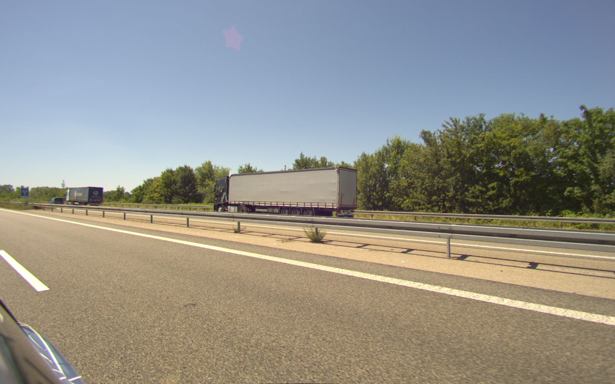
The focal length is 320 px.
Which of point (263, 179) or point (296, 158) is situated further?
point (296, 158)

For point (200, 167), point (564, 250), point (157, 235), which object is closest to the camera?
point (564, 250)

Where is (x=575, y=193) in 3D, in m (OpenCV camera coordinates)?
(19.35, 0.15, 22.64)

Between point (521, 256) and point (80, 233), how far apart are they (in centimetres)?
1485

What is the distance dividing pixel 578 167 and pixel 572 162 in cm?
58

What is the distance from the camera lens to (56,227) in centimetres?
1561

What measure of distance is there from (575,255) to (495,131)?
20.8 m

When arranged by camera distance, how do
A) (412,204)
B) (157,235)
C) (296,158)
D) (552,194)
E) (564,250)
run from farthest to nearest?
(296,158)
(412,204)
(552,194)
(157,235)
(564,250)

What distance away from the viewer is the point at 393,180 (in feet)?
108

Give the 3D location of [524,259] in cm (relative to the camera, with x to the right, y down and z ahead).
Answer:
(475, 143, 686)

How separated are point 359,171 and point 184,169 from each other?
48143 mm

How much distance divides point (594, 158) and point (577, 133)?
2113 mm

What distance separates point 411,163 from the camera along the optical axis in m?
31.2

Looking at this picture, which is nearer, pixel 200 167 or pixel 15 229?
pixel 15 229

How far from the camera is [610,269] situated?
5863mm

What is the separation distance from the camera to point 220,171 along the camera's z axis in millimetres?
61903

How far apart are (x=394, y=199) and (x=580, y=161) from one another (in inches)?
569

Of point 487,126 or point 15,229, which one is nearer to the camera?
point 15,229

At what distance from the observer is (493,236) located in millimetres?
6535

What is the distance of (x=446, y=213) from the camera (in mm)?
24580

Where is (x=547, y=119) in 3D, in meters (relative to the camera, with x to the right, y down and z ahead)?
(18.78, -5.32, 24.50)

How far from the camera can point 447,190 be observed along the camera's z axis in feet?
93.1

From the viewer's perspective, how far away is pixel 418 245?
891 centimetres
